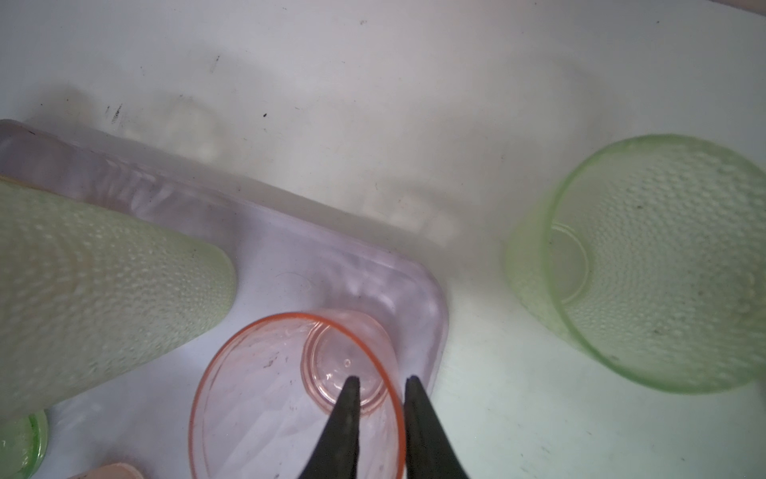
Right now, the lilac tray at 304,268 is 9.7 cm from the gripper tips.
